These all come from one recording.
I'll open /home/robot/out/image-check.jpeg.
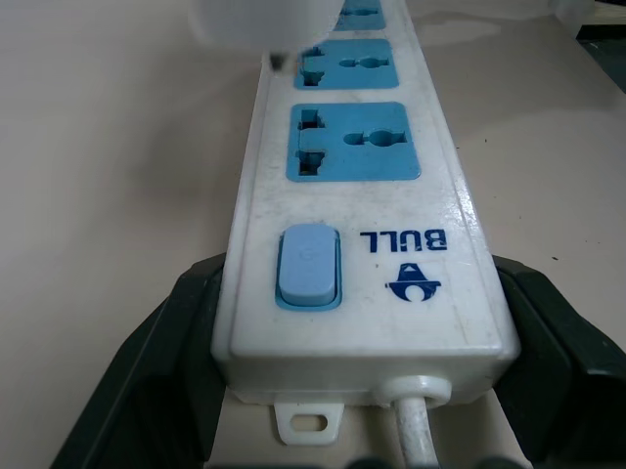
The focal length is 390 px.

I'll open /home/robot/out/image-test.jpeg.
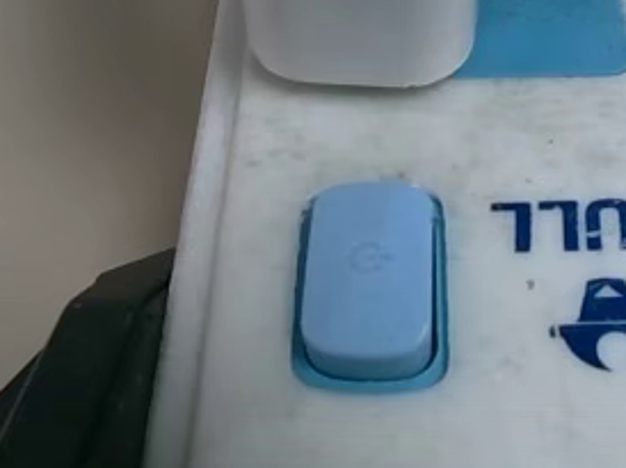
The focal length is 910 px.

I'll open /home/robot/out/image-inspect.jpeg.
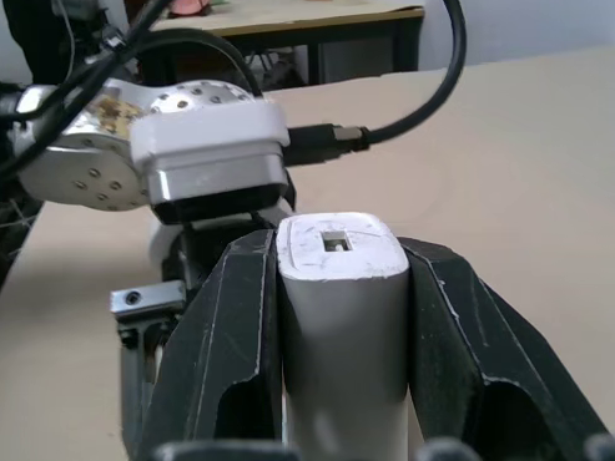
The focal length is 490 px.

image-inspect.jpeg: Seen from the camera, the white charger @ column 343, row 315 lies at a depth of 8 cm.
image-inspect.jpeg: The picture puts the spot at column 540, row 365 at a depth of 6 cm.
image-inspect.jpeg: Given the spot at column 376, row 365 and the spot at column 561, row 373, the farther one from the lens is the spot at column 376, row 365.
